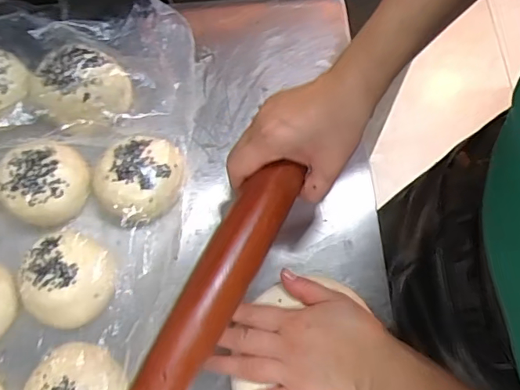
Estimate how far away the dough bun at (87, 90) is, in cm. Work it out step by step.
Edges: (30, 86), (133, 86)
Physical span ~ 10.2 cm
Apparent span = 133 - 30 = 103 px
Focal length ~ 470 px
Depth = focal length * physical span / apparent span = 470 * 10.2 / 103 = 46.5 cm
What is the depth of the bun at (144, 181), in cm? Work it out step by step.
Edges: (92, 179), (184, 179)
Physical span ~ 8.7 cm
Apparent span = 184 - 92 = 92 px
Depth = focal length * physical span / apparent span = 470 * 8.7 / 92 = 44.4 cm
